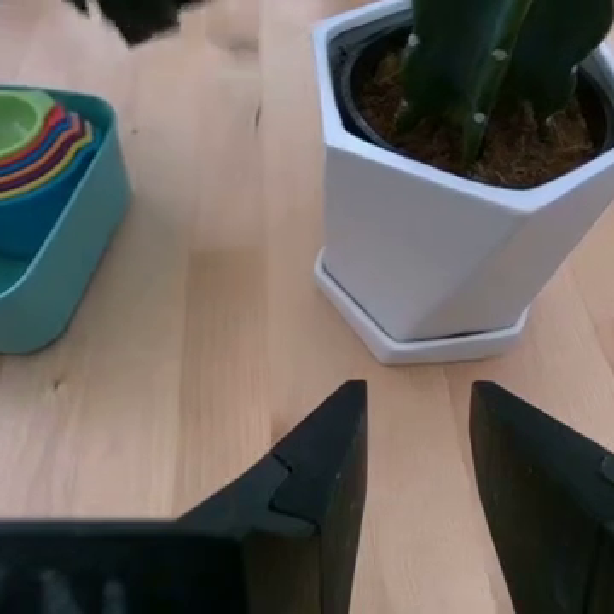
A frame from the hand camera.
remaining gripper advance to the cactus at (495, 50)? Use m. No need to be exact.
approximately 0.10 metres
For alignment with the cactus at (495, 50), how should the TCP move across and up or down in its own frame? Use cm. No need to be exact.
3 centimetres right, 7 centimetres up
